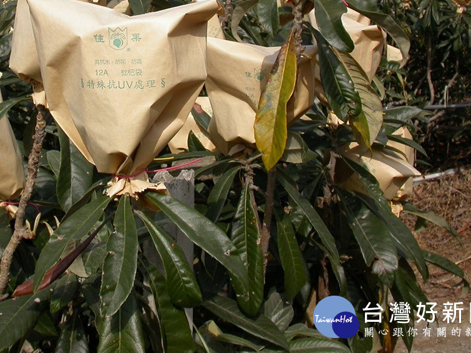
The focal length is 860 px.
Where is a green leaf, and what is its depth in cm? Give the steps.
Location: (276, 105)
Opposite edges: (265, 166), (292, 28)
Size in the image = sqrt((292 - 265)^2 + (166 - 28)^2) = 141 px
True size: about 19.5 cm
Distance from the camera = focal length * true size / size in the image = 860 * 19.5 / 141 = 118.9 cm
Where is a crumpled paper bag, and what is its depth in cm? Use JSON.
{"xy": [120, 77], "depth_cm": 105.4}
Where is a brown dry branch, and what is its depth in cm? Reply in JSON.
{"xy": [21, 212], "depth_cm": 125.9}
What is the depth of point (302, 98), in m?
1.288
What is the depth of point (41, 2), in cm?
110.0
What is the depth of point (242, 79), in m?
1.285
